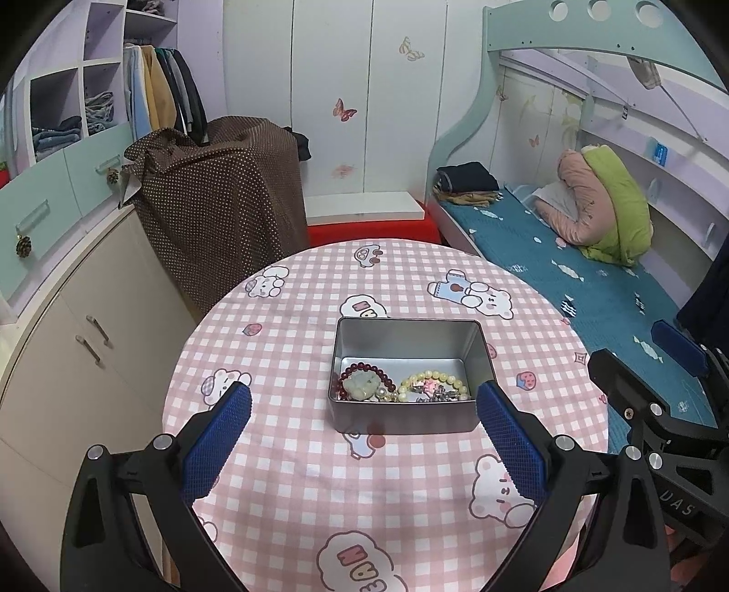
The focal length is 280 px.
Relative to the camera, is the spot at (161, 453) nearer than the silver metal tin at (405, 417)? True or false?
True.

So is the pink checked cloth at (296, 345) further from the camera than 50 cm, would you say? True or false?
False.

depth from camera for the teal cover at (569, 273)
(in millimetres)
The camera is 977 mm from the teal cover at (569, 273).

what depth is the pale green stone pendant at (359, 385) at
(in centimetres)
The camera is 28.1 cm from the pale green stone pendant at (359, 385).

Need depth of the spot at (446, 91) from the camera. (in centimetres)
119.2 cm from the camera.

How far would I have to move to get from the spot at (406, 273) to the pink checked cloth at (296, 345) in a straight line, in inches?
roughly 8.3 in

